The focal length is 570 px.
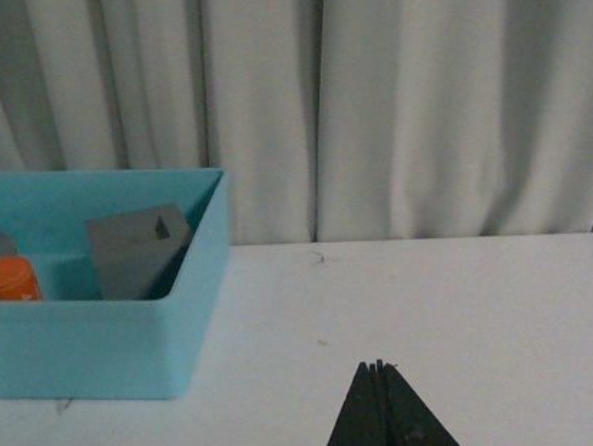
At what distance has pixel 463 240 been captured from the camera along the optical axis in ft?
2.15

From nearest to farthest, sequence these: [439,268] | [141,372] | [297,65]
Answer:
[141,372]
[297,65]
[439,268]

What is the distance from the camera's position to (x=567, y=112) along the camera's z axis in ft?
1.87

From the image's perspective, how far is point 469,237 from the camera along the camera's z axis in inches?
26.03

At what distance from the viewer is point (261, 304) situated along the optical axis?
1.836 ft

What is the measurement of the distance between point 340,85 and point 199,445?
34.5 centimetres

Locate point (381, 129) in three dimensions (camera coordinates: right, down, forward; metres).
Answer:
(0.086, -0.093, 0.576)

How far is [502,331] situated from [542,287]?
0.295ft

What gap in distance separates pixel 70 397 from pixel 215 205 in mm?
209

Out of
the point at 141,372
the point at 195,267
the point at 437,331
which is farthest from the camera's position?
the point at 437,331

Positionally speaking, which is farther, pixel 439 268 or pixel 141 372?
pixel 439 268

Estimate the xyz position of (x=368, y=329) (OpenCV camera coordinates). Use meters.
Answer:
(0.067, 0.098, 0.521)

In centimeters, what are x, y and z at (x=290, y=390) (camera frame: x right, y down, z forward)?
(-0.5, 13.6, 45.6)

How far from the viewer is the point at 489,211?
65.7cm

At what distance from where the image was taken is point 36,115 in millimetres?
598

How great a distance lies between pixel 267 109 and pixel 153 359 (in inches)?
10.87

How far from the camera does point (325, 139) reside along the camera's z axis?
23.15 inches

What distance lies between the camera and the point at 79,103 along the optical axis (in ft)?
1.87

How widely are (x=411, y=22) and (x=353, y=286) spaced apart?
258 millimetres

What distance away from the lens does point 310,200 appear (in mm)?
644

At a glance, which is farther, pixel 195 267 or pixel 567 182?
pixel 567 182

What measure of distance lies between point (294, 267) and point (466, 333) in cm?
19.6
